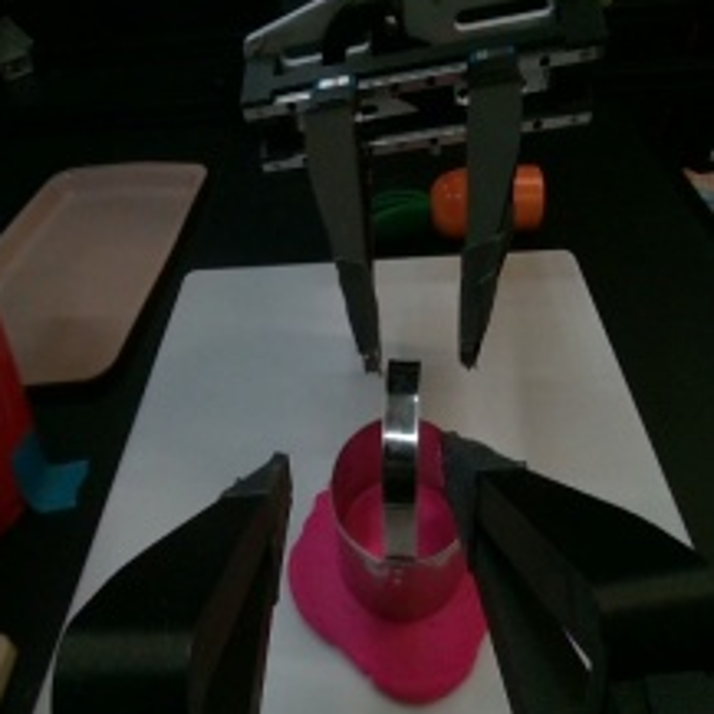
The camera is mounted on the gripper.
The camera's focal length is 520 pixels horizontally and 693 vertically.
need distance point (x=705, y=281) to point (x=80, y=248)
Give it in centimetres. Approximately 44.2 cm
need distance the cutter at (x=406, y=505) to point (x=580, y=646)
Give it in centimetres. Approximately 7.9 cm
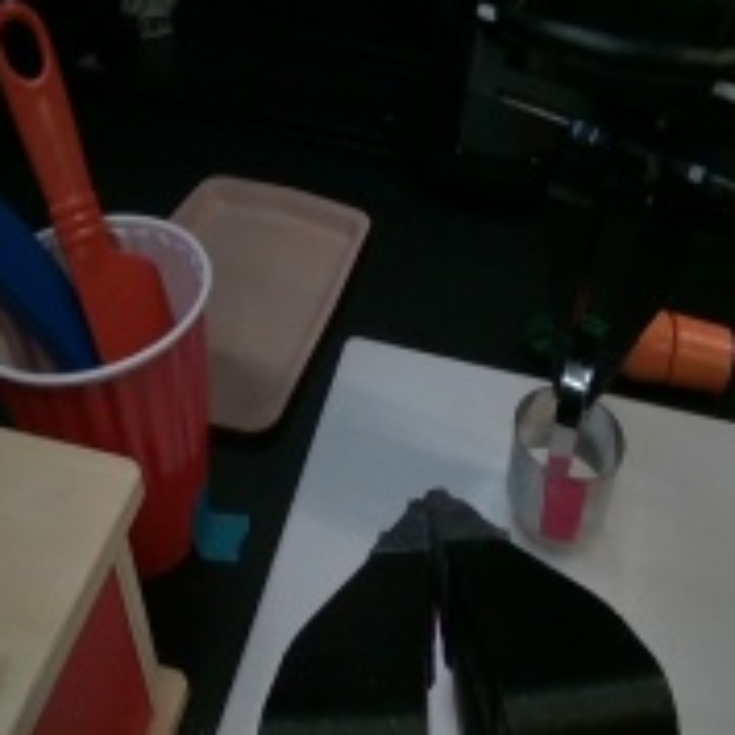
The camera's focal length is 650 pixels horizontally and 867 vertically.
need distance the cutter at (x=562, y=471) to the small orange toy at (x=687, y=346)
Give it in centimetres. Approximately 15.5 cm
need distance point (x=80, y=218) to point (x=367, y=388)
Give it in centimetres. Approximately 17.8 cm
